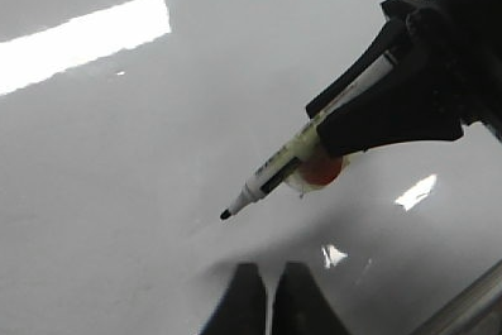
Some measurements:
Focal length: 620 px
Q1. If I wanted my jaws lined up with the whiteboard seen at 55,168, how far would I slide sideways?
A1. 0.120 meters to the left

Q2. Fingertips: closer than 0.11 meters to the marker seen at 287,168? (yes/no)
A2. no

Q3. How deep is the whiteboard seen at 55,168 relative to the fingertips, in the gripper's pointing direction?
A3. 0.234 meters

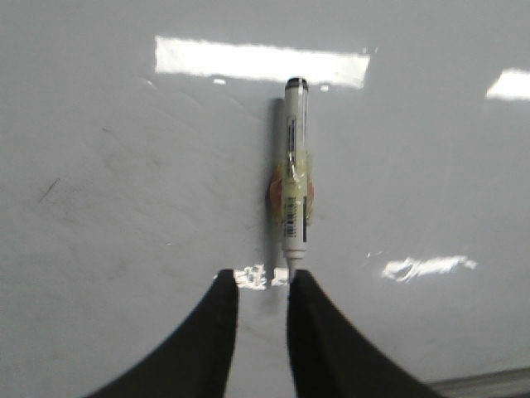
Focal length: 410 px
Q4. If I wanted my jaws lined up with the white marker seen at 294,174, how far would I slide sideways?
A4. 0.020 meters to the right

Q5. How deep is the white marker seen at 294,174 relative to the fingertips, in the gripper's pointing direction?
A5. 0.140 meters

